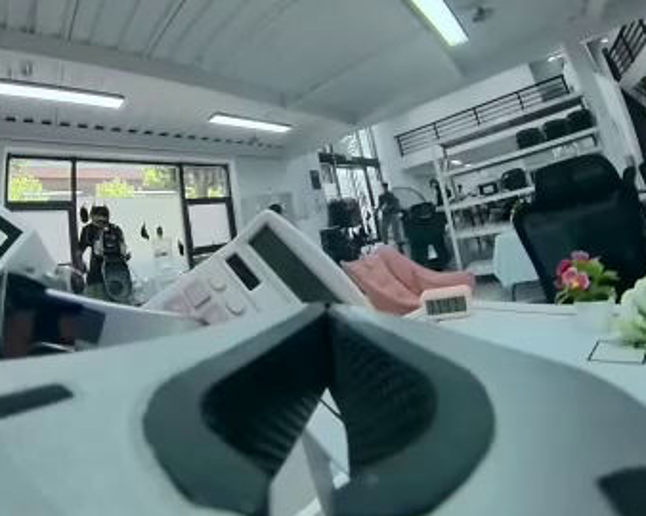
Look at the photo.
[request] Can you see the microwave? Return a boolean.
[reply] false
